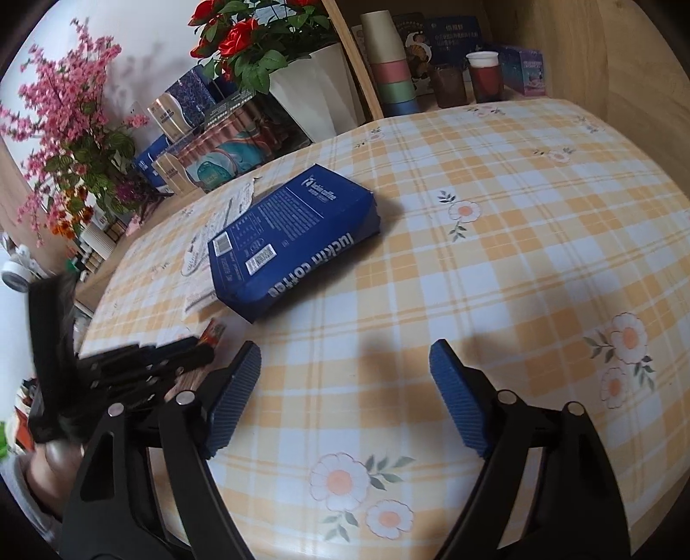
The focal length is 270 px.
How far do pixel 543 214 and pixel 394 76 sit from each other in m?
0.37

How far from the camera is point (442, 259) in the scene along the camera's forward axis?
196 mm

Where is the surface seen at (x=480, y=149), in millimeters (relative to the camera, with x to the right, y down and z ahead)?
(164, -154, 267)

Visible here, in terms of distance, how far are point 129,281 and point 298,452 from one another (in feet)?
1.80

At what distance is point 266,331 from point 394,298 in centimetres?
11.0

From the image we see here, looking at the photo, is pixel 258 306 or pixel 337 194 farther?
pixel 337 194

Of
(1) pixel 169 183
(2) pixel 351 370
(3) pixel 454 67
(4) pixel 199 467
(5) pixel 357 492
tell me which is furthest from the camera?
(1) pixel 169 183

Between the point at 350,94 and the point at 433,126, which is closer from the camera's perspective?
the point at 433,126

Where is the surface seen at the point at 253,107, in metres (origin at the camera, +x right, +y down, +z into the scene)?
(-0.197, -0.361, 0.459)

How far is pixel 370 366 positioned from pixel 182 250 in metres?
0.39

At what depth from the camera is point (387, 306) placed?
189 mm

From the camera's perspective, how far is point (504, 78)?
16.73 inches

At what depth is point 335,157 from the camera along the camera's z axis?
372mm

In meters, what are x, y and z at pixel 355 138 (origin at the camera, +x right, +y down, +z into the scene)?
(0.016, -0.226, 0.395)

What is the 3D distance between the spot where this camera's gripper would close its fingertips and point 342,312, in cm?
7.1

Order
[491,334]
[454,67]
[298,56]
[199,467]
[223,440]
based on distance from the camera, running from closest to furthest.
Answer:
1. [199,467]
2. [223,440]
3. [491,334]
4. [298,56]
5. [454,67]

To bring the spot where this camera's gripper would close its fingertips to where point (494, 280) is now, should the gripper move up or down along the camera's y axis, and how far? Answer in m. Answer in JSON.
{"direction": "up", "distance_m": 0.034}

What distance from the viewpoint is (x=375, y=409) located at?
14.7 centimetres

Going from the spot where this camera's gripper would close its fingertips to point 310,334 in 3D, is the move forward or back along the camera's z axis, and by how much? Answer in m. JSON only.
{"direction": "forward", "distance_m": 0.069}

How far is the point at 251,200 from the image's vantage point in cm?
28.7

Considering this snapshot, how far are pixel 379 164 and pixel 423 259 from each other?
170 millimetres

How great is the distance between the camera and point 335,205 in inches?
8.40

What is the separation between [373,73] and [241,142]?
0.29m

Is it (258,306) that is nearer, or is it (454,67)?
(258,306)

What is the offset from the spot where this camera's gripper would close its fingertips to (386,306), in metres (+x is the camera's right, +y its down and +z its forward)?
(0.028, -0.015, 0.060)

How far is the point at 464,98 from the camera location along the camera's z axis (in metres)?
0.40

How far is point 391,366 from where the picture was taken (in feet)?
0.53
